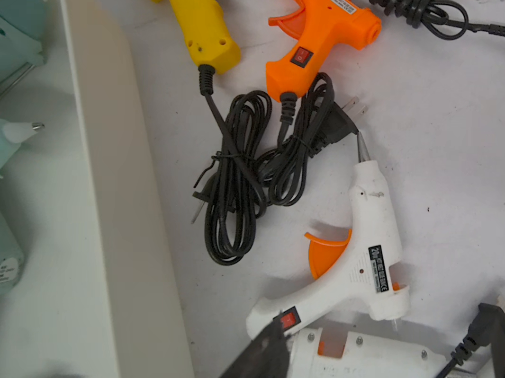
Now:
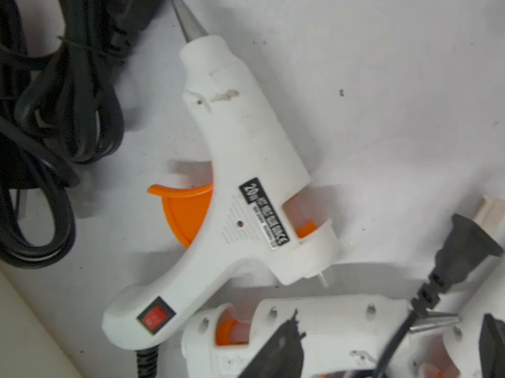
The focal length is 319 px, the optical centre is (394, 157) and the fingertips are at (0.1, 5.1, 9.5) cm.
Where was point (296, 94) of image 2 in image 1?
[404, 203]
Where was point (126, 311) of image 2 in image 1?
[267, 311]
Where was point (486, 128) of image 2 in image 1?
out of view
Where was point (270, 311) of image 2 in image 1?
[357, 339]
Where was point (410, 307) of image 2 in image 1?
[449, 357]
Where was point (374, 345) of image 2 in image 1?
out of view
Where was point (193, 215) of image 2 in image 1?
[325, 258]
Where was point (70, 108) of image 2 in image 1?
[289, 175]
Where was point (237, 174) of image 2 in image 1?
[370, 240]
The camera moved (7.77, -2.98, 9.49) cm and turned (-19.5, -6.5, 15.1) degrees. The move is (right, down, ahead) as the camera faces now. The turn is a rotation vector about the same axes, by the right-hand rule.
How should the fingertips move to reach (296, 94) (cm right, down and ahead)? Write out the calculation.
In image 1: (404, 203)
Lens distortion: small
With the camera's turn undone = (404, 203) rotated by (19.5, 6.5, -15.1) degrees = (438, 85)
Disparity in x = 438 - 296 = 142 px
Pixels from centre = 438 - 394 = 44 px
Depth = (focal length × move right - pixels from centre × move ahead) / disparity = (319 × 7.77 - 44 × 9.49) / 142 = (2478.63 - 417.56) / 142 = 2061.07 / 142 = 14.5 cm
Right of the camera ≈ -4.4 cm
Down from the camera ≈ -2.6 cm
From the fingertips = (right, down, depth) - fingertips = (-4.4, -2.6, 14.5) - (0.1, 5.1, 9.5) = (-4.5, -7.7, 5.0) cm
Between the fingers? no
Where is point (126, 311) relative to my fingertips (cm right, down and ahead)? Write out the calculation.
In image 1: (267, 311)
Lens distortion: small
With the camera's turn undone = (267, 311) rotated by (19.5, 6.5, -15.1) degrees = (343, 209)
Disparity in x = 343 - 126 = 217 px
Pixels from centre = 343 - 394 = -51 px
Depth = (focal length × move right - pixels from centre × move ahead) / disparity = (319 × 7.77 - (-51) × 9.49) / 217 = (2478.63 - (-483.99)) / 217 = 2962.62 / 217 = 13.7 cm
Right of the camera ≈ -11.6 cm
Down from the camera ≈ 6.2 cm
From the fingertips = (right, down, depth) - fingertips = (-11.6, 6.2, 13.7) - (0.1, 5.1, 9.5) = (-11.7, 1.1, 4.2) cm
Between the fingers? no
